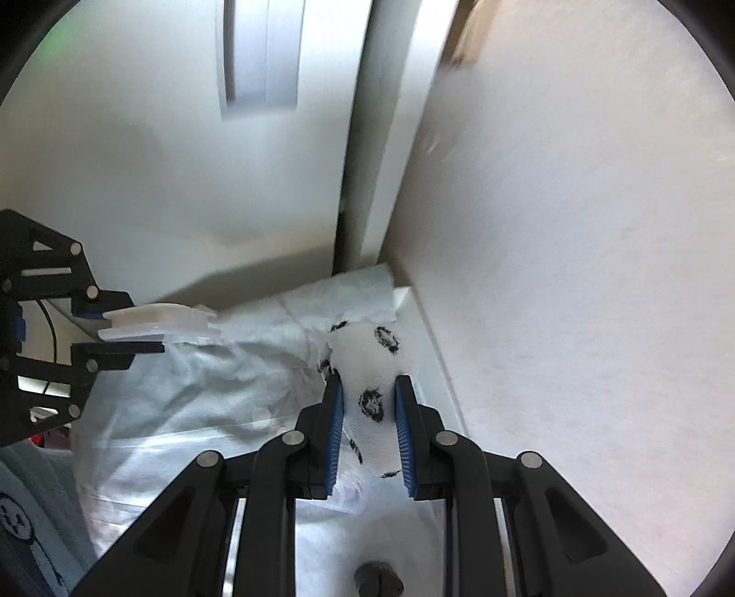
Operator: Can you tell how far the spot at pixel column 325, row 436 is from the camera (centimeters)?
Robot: 7.7 cm.
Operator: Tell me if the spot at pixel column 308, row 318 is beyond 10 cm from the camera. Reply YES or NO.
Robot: YES.
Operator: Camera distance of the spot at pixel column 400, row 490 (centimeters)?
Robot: 19.4 cm.
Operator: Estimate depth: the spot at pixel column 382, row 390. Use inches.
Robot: 4.3 in.
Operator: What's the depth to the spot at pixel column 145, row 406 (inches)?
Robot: 7.2 in.
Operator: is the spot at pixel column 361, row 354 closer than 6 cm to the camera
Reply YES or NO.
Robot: NO.
